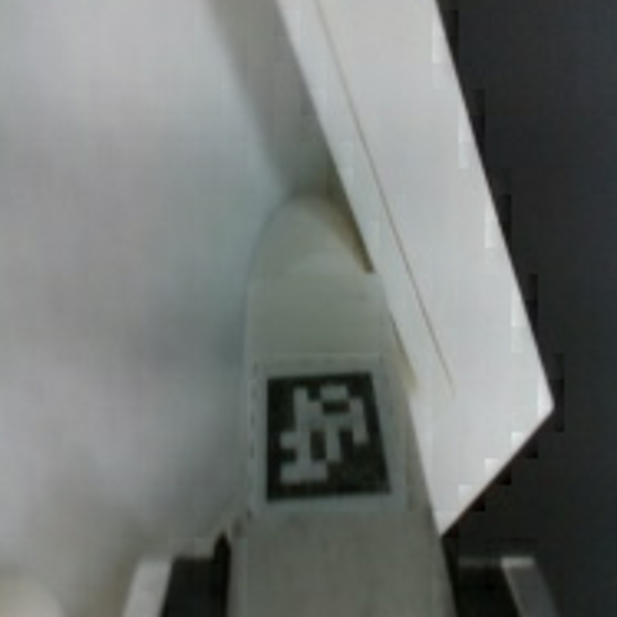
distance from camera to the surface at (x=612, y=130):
15 cm.
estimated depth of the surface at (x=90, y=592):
17 cm.
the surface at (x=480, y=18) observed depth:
14 cm.
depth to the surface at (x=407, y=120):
12 cm.
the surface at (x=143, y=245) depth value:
14 cm.
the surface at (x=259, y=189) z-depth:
14 cm.
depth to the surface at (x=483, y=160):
15 cm.
